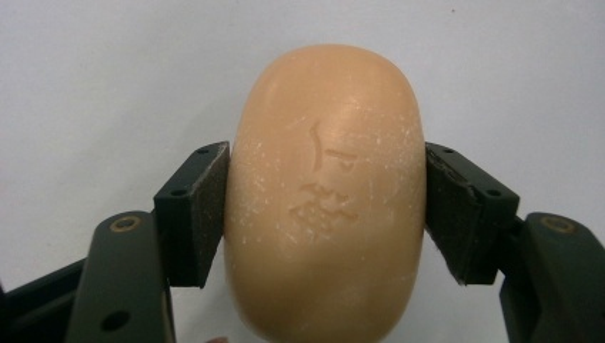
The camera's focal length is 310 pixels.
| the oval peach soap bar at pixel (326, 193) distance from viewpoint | 7 cm |
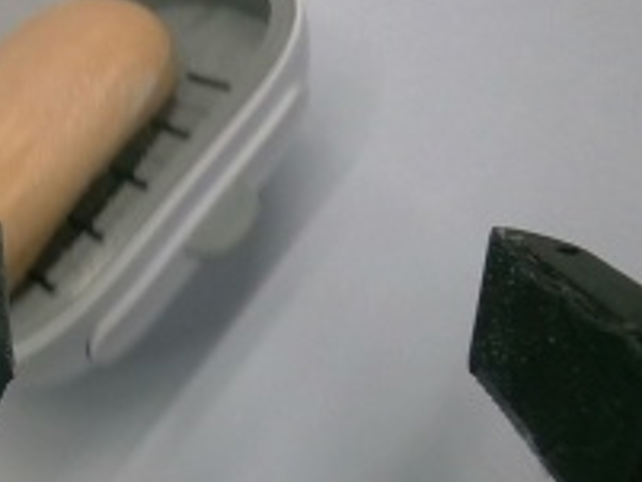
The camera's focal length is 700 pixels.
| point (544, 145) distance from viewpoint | 23 cm |
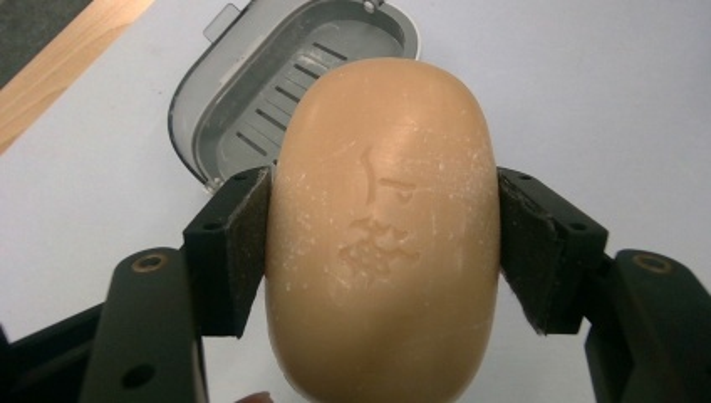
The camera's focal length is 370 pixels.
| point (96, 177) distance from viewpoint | 23 cm |
